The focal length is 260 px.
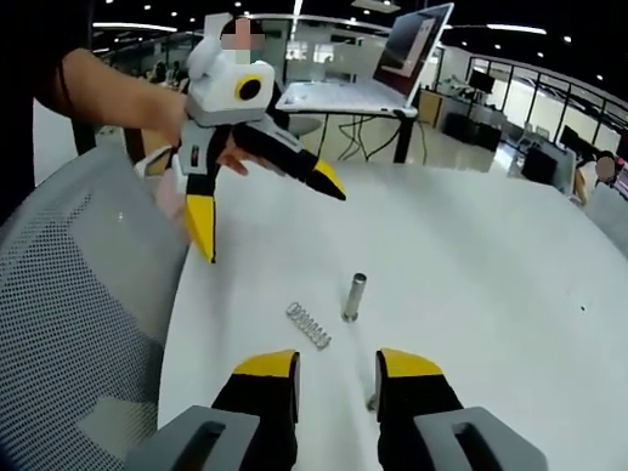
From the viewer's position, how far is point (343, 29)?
374.2 centimetres

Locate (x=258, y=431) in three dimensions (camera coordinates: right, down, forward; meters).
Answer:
(-0.016, 0.053, 0.054)

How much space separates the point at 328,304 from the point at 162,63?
533.5 cm

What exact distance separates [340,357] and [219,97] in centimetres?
24.6

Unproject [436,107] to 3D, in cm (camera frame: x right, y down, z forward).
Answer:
(225.9, -242.7, 400.1)

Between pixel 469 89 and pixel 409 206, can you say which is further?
pixel 469 89

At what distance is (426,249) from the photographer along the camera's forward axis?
1.136 feet

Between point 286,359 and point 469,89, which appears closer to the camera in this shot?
point 286,359

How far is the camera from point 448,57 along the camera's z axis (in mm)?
3954

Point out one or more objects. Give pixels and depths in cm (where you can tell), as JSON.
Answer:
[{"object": "bare metal pin", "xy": [356, 296], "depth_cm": 22.3}, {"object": "loose spring", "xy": [307, 324], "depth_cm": 23.9}, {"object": "mesh chair", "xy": [64, 317]}]

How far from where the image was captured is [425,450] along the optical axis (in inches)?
1.65

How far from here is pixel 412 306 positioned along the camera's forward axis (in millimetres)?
264

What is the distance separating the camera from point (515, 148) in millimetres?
3727

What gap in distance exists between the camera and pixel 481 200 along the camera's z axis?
50.3cm

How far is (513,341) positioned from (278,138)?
1.163 feet

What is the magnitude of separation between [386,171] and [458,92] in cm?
503.4

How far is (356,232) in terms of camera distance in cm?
36.6

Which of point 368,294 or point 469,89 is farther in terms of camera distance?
point 469,89
